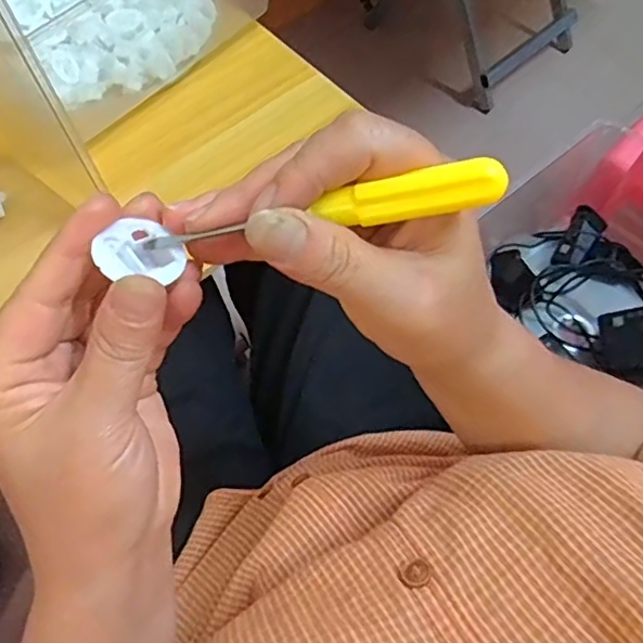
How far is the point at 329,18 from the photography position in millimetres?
1593

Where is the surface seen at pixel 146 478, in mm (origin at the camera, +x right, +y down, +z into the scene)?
(-64, 57, 240)

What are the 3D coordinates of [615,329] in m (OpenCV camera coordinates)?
(0.311, 0.006, 0.692)

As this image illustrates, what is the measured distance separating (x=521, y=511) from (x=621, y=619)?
0.191 feet

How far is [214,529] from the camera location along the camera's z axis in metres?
0.44

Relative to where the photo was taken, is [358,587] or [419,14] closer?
[358,587]

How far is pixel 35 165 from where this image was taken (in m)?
0.55

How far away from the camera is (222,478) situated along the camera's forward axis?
1.743 feet

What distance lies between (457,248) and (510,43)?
1.53 m

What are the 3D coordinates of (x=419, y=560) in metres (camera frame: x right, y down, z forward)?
(0.041, 0.100, 0.286)

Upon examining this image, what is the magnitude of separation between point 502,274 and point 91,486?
1.937 ft

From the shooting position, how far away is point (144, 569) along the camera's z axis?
257mm

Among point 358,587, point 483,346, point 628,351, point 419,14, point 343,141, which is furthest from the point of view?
point 419,14

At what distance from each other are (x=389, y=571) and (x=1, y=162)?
47.2 cm

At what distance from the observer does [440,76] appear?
1444 millimetres

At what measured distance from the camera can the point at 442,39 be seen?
1465 millimetres

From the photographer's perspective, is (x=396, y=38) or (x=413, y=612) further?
(x=396, y=38)

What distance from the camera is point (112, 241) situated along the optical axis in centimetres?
22.8

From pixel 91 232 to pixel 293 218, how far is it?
0.08 m

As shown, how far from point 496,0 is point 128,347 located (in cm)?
163.1

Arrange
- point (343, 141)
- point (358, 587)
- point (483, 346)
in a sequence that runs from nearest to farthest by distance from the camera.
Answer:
point (343, 141) < point (483, 346) < point (358, 587)

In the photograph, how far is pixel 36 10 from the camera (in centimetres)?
59.5

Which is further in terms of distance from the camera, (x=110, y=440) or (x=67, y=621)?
(x=67, y=621)
